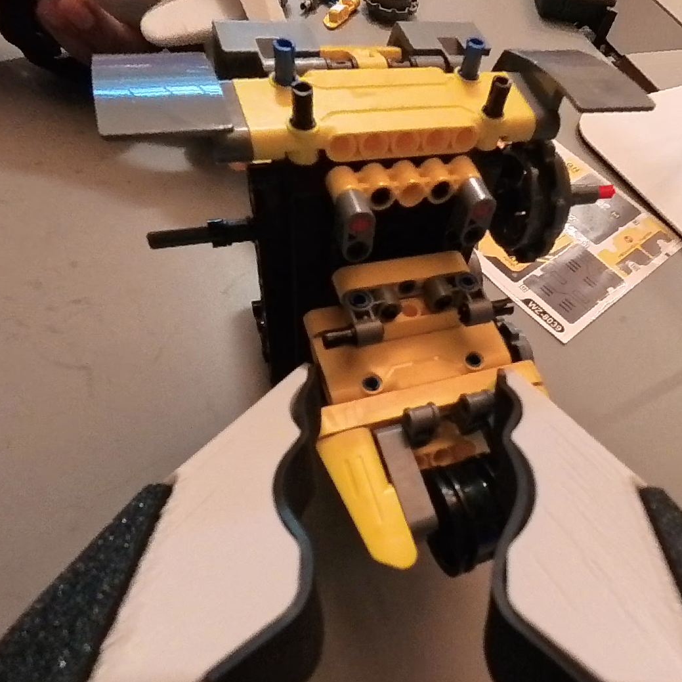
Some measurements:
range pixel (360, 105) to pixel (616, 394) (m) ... 0.183
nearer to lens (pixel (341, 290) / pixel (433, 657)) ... pixel (341, 290)
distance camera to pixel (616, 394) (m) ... 0.237
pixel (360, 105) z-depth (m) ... 0.132
